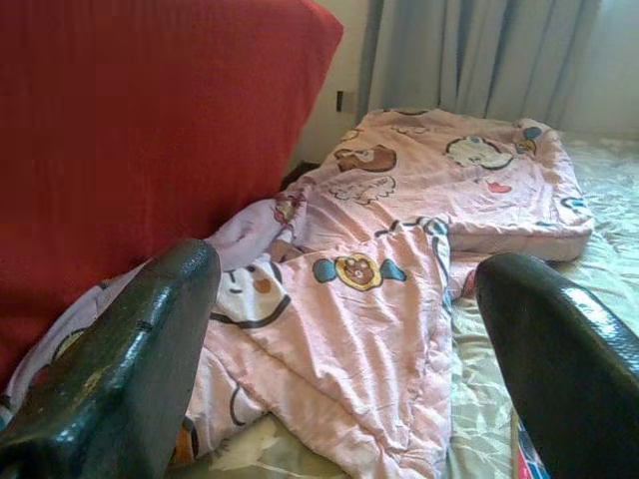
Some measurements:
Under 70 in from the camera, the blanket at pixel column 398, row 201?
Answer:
Yes
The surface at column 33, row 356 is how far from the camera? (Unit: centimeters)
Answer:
43.9 cm
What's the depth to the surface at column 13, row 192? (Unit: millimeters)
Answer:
334 mm
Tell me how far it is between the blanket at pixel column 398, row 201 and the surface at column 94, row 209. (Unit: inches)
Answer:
23.1 in
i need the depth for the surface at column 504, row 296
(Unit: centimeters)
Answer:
8.5 cm
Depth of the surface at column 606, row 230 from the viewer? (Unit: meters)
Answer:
0.842 m
